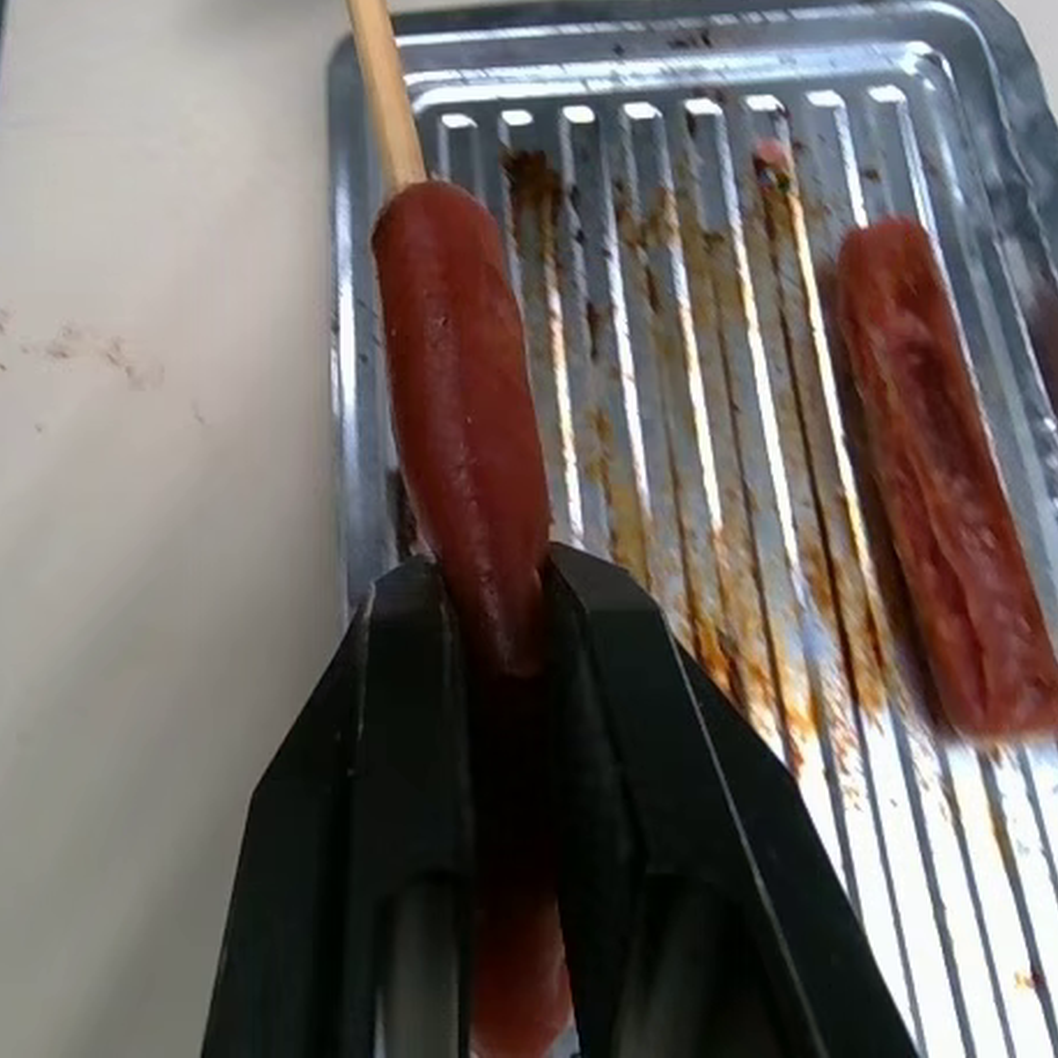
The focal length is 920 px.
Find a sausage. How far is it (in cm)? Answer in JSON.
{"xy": [998, 674], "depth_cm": 14.6}
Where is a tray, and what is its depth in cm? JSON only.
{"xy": [1024, 883], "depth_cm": 14.7}
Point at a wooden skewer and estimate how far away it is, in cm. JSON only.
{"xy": [392, 109], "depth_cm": 12.5}
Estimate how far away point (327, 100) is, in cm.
20.0
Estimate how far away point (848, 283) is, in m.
0.172
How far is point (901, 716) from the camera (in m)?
0.156
